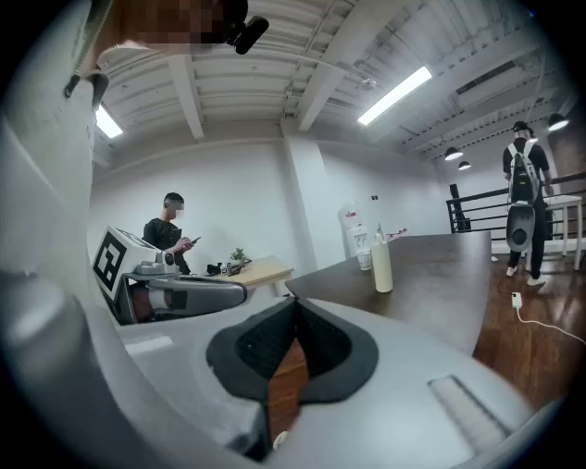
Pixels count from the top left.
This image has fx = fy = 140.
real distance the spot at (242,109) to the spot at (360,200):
8.4 feet
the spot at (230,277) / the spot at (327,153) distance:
8.3 feet
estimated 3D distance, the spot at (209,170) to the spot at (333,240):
6.8 feet
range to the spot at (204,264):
5.6 feet
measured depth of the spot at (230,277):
3.8 feet
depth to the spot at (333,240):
6.7 feet
